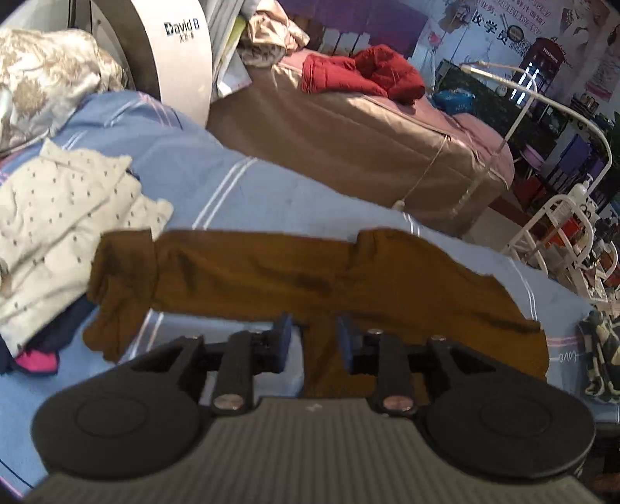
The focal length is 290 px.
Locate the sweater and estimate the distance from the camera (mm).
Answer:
(310, 271), 339 mm

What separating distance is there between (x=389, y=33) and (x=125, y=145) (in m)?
1.745

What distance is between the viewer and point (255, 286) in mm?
310

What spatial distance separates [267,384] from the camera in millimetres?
249

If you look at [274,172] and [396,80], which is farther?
[396,80]

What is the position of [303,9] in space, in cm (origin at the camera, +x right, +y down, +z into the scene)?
(-4.6, -144.2, 129.9)

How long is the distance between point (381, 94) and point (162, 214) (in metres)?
0.961

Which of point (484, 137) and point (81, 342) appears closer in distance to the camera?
point (81, 342)

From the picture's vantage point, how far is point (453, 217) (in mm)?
1258

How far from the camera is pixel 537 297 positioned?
481 millimetres

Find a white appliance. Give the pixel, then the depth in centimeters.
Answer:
(174,58), 52.1 centimeters

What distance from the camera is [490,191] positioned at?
1.146 meters

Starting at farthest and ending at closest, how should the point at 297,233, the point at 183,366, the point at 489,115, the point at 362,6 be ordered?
the point at 489,115 → the point at 362,6 → the point at 297,233 → the point at 183,366

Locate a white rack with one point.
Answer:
(570,240)

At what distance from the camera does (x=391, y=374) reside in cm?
7.3

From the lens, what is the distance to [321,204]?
1.394ft

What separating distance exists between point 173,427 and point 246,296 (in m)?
0.254

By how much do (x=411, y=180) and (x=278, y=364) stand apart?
1.161 metres

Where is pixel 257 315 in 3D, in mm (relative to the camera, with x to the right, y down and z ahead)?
(-54, 65, 289)

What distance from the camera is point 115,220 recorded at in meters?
0.257
